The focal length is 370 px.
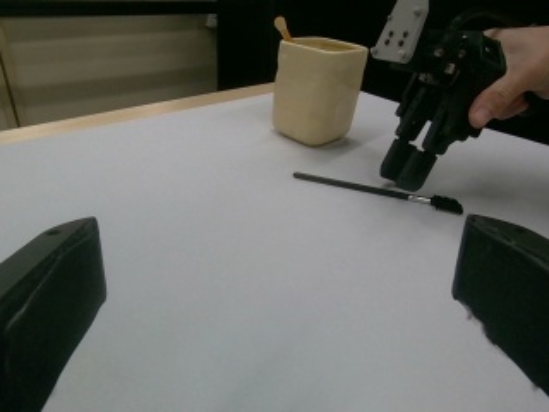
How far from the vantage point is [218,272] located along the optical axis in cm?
25.3

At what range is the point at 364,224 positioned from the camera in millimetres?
327

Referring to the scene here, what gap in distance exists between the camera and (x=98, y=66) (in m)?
1.41

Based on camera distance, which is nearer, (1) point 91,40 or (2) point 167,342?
(2) point 167,342

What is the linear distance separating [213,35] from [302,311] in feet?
5.83

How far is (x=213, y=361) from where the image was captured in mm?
196

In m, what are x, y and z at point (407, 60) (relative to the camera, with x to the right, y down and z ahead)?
(0.102, -0.112, 0.296)

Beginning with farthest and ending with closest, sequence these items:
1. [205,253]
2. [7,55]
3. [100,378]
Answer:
[7,55], [205,253], [100,378]

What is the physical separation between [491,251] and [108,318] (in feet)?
0.65

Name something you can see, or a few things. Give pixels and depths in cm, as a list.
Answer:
- wooden-tipped stick [282,28]: 42.5 cm

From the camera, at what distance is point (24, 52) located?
3.970ft

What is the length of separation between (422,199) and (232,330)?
0.793 feet

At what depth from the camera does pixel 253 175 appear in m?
0.38

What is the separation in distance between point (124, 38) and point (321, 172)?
1384 mm

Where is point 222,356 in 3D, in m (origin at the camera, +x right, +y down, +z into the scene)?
(-0.029, 0.081, 0.199)

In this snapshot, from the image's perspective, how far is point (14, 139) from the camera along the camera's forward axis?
42.3 cm

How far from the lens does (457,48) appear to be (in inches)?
12.06

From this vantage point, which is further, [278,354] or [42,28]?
[42,28]
